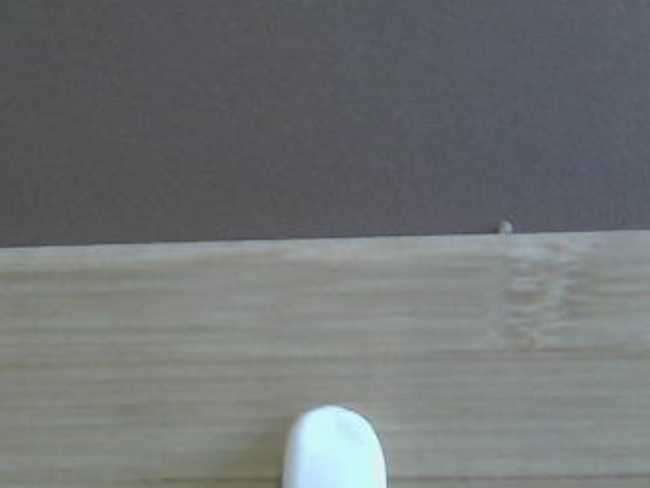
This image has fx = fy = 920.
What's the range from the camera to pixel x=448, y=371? 0.162 m
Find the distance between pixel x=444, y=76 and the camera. 0.177 m
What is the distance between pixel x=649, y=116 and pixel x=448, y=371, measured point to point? 0.063 m
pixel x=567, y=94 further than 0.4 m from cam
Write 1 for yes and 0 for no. 0
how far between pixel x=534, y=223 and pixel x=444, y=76 0.033 m
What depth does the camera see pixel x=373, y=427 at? 0.161 m
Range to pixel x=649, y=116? 0.179 m
